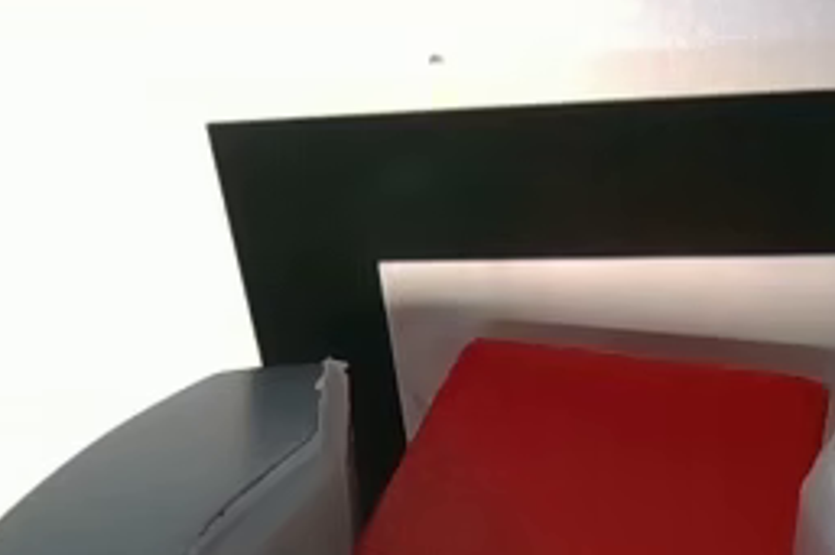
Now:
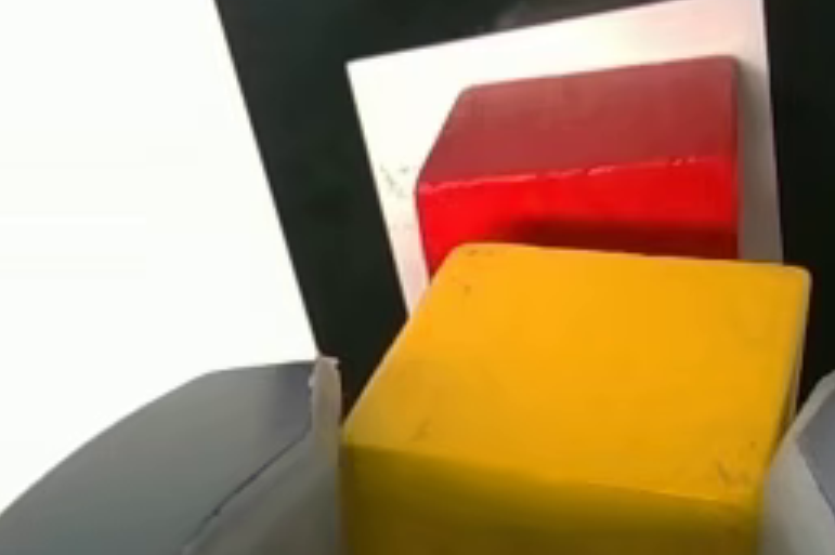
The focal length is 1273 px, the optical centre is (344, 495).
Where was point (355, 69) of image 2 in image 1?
[389, 272]
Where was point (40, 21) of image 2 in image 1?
out of view
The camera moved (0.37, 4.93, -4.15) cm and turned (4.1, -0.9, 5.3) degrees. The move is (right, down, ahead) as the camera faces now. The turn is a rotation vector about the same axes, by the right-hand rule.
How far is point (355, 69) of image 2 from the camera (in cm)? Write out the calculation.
In image 1: (389, 272)
Lens distortion: small
Corrected for the turn = (389, 272) rotated by (-4.1, 0.9, -5.3) degrees = (392, 361)
Disparity in y = 361 − 69 = 292 px
Pixels from centre = 361 − 495 = -134 px
Depth = (focal length × move down − pixels from centre × move ahead) / disparity = (1273 × 4.93 − (-134) × (-4.15)) / 292 = (6275.89 − 556.1) / 292 = 5719.79 / 292 = 19.6 cm
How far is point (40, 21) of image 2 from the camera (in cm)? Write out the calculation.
In image 1: out of view, so can't triangulate
Depth ≈ 20.3 cm
